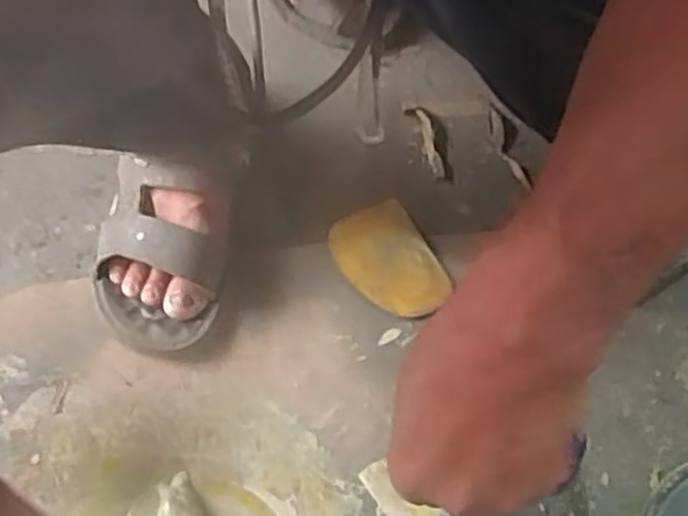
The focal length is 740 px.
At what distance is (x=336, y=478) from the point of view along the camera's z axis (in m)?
0.50

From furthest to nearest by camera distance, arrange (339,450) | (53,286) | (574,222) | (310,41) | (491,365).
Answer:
(310,41)
(53,286)
(339,450)
(491,365)
(574,222)

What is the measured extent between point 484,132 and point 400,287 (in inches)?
6.39

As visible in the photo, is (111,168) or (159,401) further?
(111,168)

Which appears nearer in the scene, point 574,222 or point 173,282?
point 574,222

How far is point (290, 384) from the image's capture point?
0.53 metres

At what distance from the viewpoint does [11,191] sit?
24.40 inches

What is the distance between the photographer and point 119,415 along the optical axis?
0.52 metres

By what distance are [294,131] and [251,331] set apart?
7.01 inches

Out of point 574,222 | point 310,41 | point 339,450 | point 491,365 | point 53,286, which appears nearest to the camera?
point 574,222

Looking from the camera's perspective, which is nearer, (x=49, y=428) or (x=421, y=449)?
(x=421, y=449)

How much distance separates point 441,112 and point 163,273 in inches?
10.51

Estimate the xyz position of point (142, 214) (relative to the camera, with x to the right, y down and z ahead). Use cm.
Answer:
(-14.4, -3.0, 54.9)

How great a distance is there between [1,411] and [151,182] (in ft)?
0.63

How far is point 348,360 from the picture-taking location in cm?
53.6

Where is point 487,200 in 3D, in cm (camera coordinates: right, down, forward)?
(11.7, -4.6, 59.9)

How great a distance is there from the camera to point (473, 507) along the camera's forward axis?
0.30 meters

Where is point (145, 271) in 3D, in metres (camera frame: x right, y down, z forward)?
(-0.143, 0.011, 0.553)

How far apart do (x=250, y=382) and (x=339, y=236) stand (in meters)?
0.13

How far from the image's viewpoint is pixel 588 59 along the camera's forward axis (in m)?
0.27

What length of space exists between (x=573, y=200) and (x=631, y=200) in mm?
19

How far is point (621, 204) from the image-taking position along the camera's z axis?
0.800 ft

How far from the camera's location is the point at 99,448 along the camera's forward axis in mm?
514
